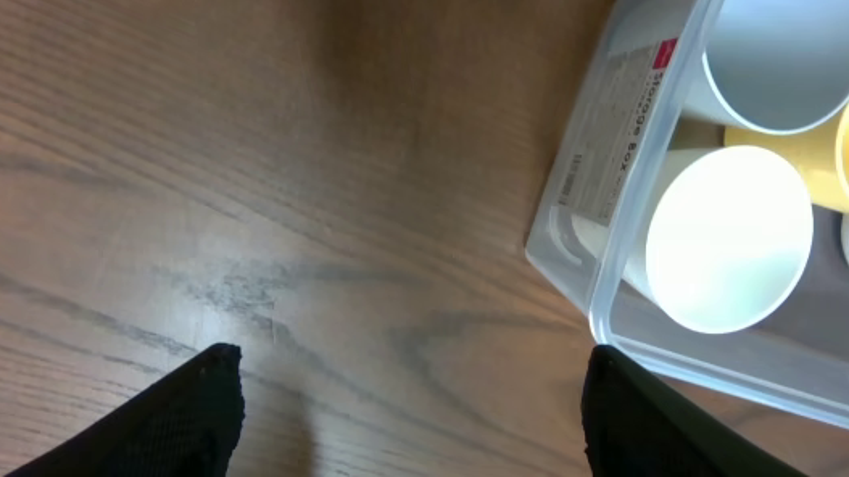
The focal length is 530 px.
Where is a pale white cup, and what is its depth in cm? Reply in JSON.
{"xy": [725, 236], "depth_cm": 21.3}
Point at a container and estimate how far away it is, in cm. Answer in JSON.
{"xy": [828, 324], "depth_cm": 33.3}
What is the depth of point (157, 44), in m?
0.242
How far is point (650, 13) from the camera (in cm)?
23.0
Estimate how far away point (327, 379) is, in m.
0.280
